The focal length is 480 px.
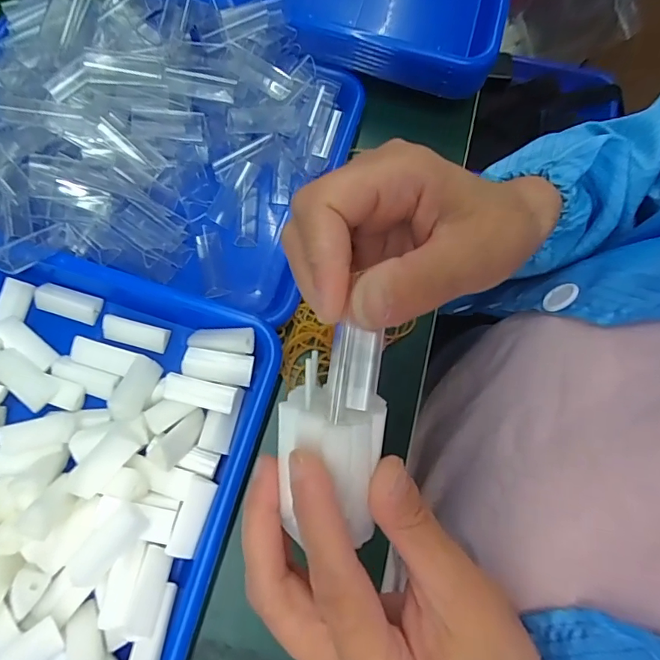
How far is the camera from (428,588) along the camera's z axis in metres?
0.19

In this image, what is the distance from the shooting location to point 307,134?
36.9 cm

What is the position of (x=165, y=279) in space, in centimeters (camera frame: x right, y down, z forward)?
(-13.1, -4.1, 35.6)

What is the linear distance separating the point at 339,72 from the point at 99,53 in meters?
0.20

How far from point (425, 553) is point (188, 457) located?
0.17m

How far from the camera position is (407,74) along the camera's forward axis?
0.40 metres

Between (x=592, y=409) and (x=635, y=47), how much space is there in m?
0.95

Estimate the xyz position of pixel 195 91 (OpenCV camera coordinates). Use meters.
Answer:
(-0.106, -0.186, 0.345)

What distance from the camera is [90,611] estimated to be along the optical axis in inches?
11.08

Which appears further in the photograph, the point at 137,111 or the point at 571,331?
the point at 137,111

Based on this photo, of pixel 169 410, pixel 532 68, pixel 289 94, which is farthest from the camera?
pixel 532 68

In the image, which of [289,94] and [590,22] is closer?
[289,94]

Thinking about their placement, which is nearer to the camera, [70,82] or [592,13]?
[70,82]

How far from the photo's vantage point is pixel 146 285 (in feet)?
1.07

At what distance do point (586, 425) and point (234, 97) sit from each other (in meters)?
0.32

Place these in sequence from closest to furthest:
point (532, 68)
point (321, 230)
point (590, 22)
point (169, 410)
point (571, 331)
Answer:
point (321, 230)
point (571, 331)
point (169, 410)
point (532, 68)
point (590, 22)

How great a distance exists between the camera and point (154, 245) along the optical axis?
348 mm

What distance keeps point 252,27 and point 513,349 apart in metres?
0.31

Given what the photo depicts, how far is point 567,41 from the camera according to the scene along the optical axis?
0.97m

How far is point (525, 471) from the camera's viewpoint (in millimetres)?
259

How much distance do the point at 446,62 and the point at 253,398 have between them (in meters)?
0.30

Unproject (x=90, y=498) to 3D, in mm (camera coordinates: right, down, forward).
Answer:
(-148, 100, 283)

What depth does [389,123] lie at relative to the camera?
1.475 ft
